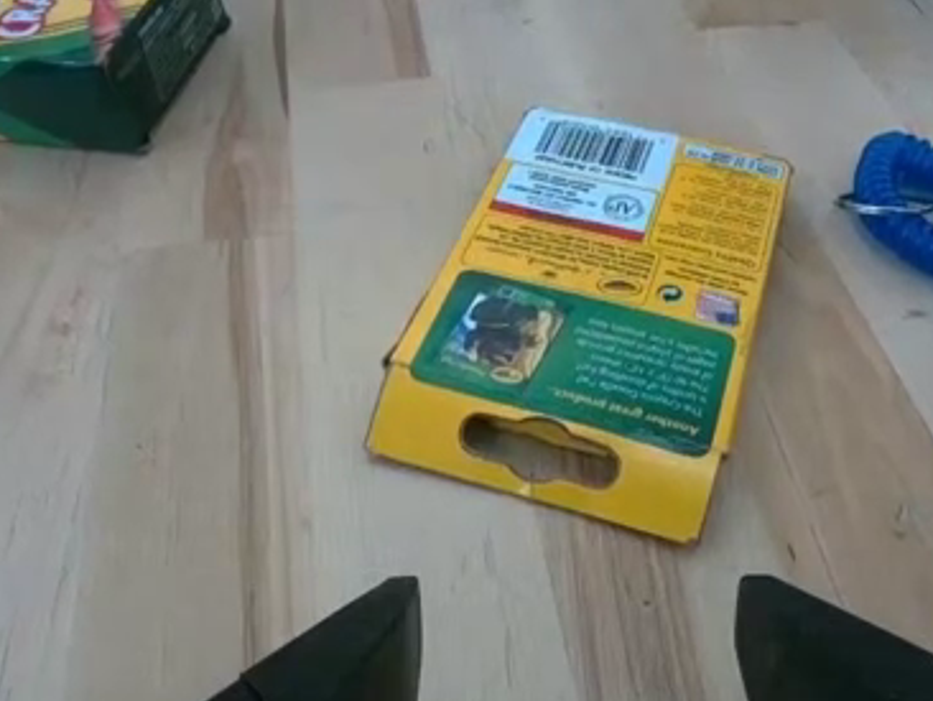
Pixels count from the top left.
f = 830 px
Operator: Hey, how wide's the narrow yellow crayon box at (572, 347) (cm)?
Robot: 6.9 centimeters.
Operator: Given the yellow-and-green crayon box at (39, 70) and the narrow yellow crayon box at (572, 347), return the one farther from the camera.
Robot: The yellow-and-green crayon box.
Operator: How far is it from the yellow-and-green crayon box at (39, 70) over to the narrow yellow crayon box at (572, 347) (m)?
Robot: 0.156 meters.
